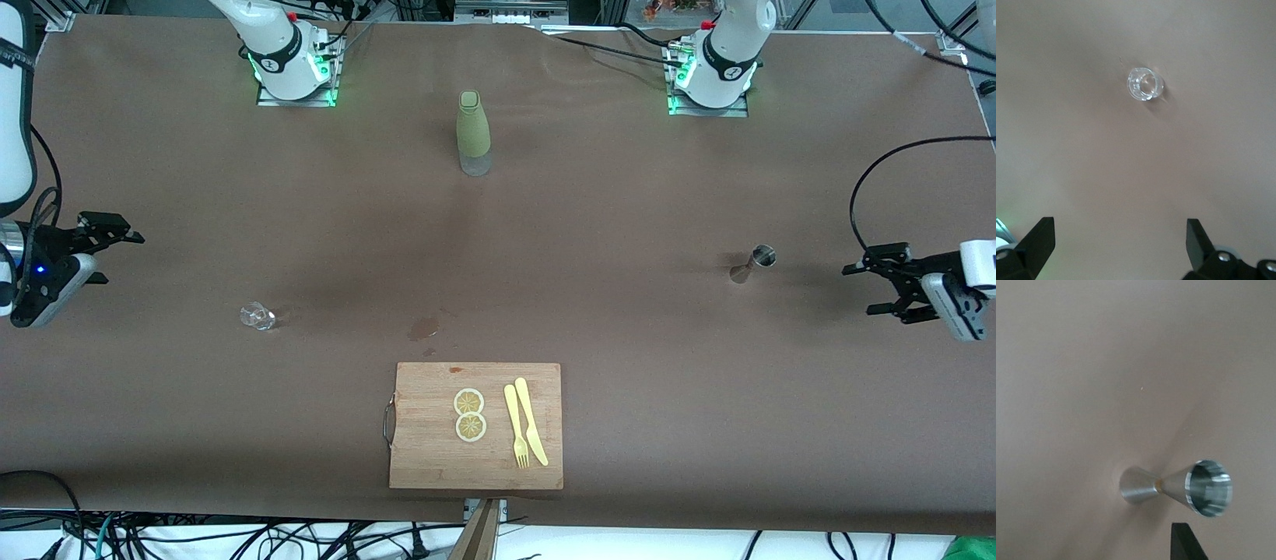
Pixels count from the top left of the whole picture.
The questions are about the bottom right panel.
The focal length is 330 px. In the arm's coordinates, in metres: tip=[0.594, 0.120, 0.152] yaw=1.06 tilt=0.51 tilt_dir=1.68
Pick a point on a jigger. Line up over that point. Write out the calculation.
Jigger: pixel (1178, 484)
Where the gripper would land: (1014, 503)
Offset right in the picture ≈ 0.123 m
Offset up in the picture ≈ 0.015 m
Picture right, in the arm's axes = (cos(yaw), sin(yaw)) = (cos(1.06), sin(1.06)) = (0.489, 0.872)
Picture up, in the arm's axes = (-sin(yaw), cos(yaw)) = (-0.872, 0.489)
Move = offset right * picture right + offset up * picture up = 0.123 * (0.489, 0.872) + 0.015 * (-0.872, 0.489) = (0.047, 0.115) m
Goal = tip + move = (0.594, 0.120) + (0.047, 0.115) = (0.641, 0.235) m
Length of the move = sqrt(0.047^2 + 0.115^2) = 0.124 m
Lined up already (within 0.02 m)? 0.124 >= 0.02, so no
